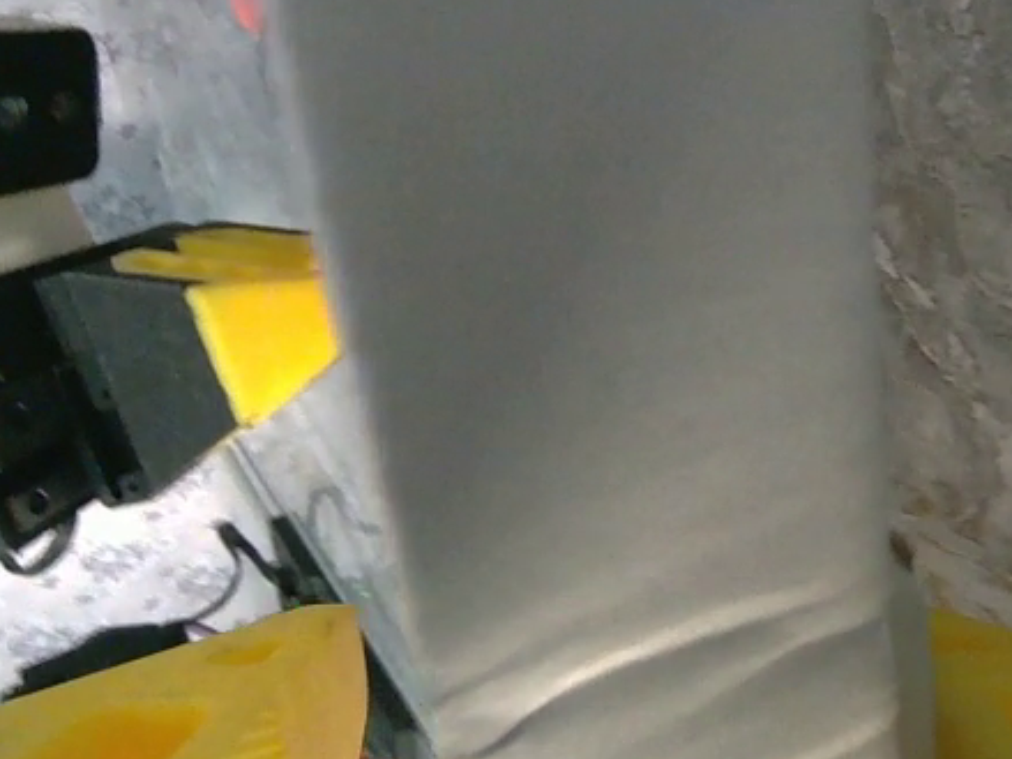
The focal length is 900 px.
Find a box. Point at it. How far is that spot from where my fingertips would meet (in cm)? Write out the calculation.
Where the fingertips would meet: at (598, 642), depth ≈ 9.3 cm
Box: at (586, 324), depth ≈ 5.9 cm
Forward = object depth - fingertip depth = 5.9 - 9.3 = -3.4 cm
Right of the fingertips ≈ -0.1 cm
Down from the fingertips ≈ -3.4 cm
Distance = √(forward² + right² + down²) = √((-3.4)² + (-0.1)² + (-3.4)²) = 4.8 cm
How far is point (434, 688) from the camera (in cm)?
6.1
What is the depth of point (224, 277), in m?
0.217
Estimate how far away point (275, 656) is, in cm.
7.8
